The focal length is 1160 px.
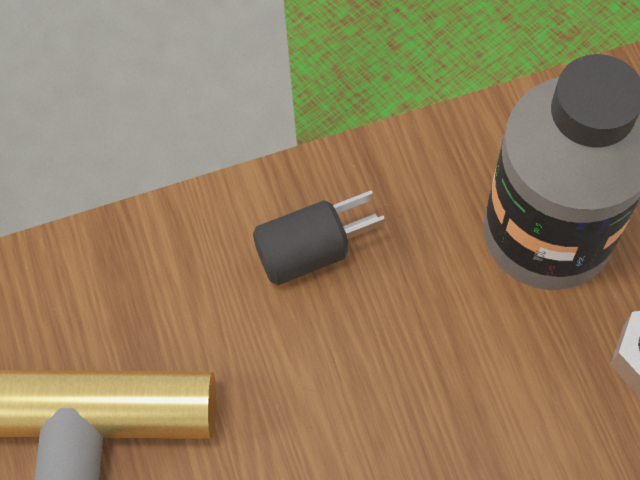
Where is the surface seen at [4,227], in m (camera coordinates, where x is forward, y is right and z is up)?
(0.891, -0.243, 0.010)

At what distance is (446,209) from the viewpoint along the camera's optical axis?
19.98 inches

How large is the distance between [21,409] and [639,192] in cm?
24.9

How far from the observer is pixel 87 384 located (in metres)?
0.45

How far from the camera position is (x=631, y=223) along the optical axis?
502mm

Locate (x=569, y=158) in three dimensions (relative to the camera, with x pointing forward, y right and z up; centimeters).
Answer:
(40.9, 8.8, 2.9)

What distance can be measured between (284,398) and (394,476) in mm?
55

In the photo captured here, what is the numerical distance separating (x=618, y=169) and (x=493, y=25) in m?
1.14

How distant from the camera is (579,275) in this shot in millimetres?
479

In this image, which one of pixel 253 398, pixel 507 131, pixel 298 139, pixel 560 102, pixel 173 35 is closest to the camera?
pixel 560 102

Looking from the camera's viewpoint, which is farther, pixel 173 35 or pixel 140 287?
pixel 173 35

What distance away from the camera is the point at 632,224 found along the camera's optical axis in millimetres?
502

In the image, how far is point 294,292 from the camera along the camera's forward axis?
0.49m

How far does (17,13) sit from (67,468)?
372 millimetres

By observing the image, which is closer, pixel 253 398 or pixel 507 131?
pixel 507 131

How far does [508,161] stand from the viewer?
16.92 inches

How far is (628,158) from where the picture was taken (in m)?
0.41
